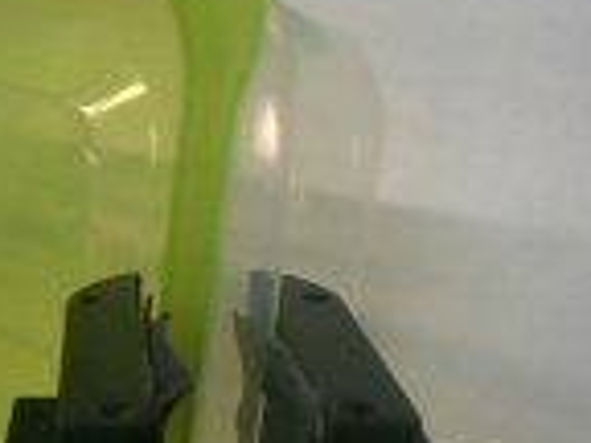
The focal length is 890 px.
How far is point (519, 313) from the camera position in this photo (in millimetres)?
150

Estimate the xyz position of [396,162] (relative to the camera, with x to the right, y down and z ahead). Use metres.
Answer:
(0.018, -0.011, 0.176)

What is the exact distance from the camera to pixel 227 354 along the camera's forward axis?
0.10 metres

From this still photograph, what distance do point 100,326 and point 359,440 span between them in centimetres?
3.1

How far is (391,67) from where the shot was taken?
186mm

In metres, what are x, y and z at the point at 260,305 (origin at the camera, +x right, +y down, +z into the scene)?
(-0.004, 0.009, 0.099)

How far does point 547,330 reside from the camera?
0.15 metres

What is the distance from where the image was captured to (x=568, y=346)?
0.472 feet

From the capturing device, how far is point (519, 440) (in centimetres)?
14.1

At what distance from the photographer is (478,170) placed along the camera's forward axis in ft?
0.54

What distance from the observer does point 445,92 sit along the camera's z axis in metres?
0.18

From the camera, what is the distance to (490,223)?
16.0 centimetres

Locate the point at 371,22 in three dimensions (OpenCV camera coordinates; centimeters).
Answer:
(1.4, -4.1, 19.4)
